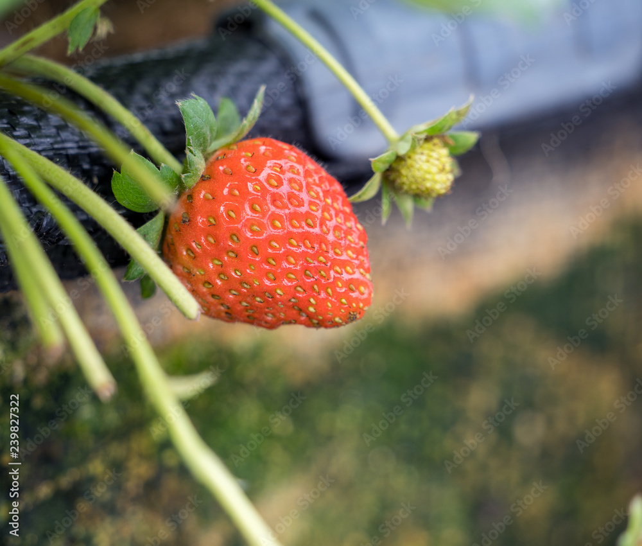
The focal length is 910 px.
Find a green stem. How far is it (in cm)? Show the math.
Location: (100, 103)
Edges: (26, 55), (182, 166)
Apparent size = √((182 - 26)² + (166 - 55)²) = 191 px
Physical size ≈ 3.4 cm
Distance from the camera = focal length · physical size / apparent size = 910 · 3.4 / 191 = 16.2 cm
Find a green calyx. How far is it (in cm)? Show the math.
Location: (419, 165)
Edges: (352, 201), (470, 103)
Apparent size = √((470 - 352)² + (201 - 103)²) = 153 px
Physical size ≈ 3.0 cm
Distance from the camera = focal length · physical size / apparent size = 910 · 3.0 / 153 = 17.8 cm
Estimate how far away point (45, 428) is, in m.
0.209
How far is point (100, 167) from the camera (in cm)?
17.7
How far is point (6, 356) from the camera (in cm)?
19.4
